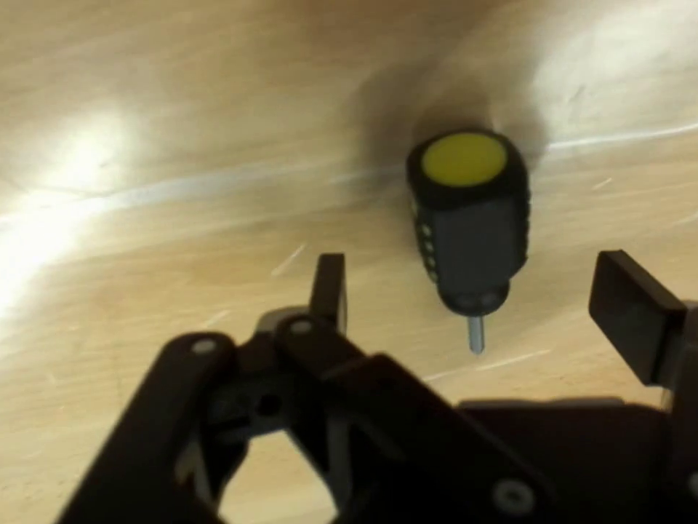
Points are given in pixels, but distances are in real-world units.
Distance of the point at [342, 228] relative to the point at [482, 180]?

5.1cm.

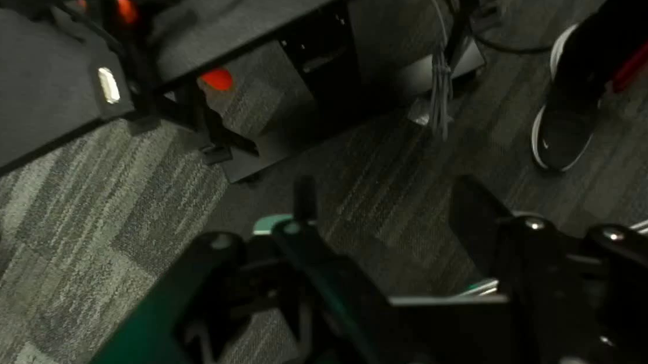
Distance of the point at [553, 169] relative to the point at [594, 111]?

16.3cm.

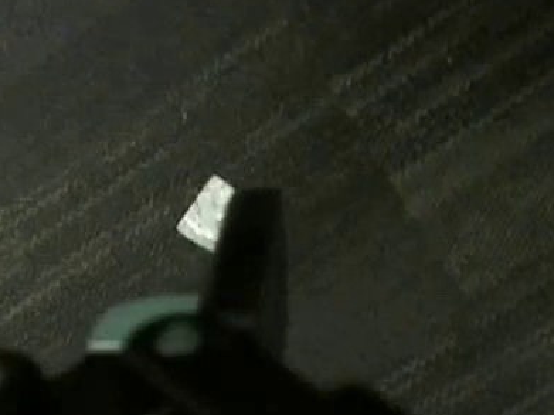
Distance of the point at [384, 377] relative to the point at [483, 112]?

31.3cm.

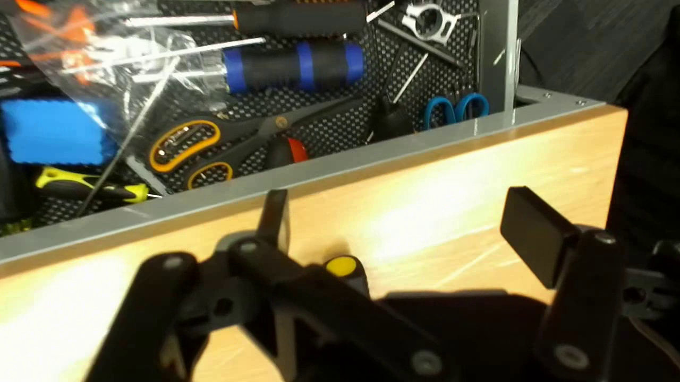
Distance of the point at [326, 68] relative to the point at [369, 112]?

7.9cm.

